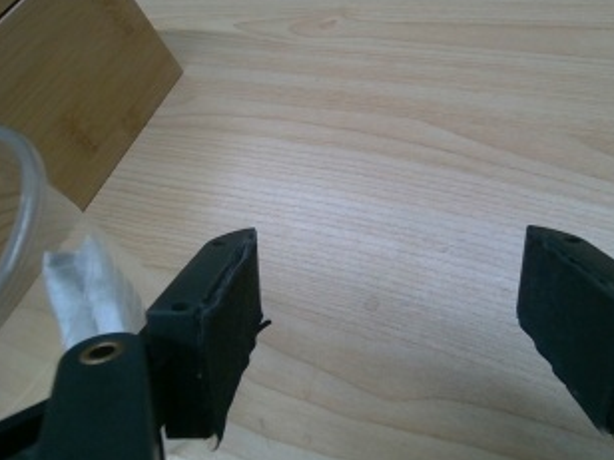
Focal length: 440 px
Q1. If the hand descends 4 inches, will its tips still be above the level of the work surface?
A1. No

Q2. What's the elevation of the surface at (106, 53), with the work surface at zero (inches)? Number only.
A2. 1.5

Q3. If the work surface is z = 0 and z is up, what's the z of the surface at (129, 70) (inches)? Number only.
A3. 1.0

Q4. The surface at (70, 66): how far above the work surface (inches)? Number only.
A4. 1.8

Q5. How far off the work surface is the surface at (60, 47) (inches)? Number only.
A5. 2.1

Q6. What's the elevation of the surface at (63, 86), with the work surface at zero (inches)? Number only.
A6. 1.7

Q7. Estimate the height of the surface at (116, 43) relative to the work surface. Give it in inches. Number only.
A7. 1.5

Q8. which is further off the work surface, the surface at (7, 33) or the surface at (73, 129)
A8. surface at (7, 33)

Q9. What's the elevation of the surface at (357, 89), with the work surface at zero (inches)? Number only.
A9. 0.0

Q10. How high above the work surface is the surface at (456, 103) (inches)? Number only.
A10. 0.0

